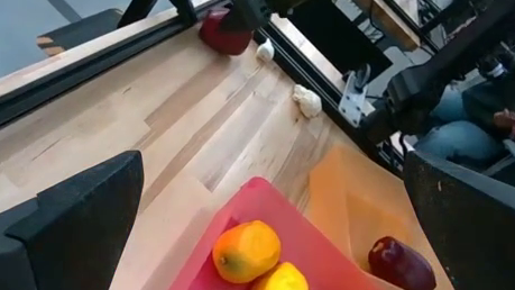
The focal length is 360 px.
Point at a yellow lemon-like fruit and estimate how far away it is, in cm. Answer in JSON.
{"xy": [281, 289], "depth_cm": 34.4}
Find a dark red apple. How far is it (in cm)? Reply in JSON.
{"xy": [401, 266], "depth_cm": 46.7}
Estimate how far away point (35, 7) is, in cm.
156.3
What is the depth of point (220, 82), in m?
0.547
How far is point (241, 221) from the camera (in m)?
0.405
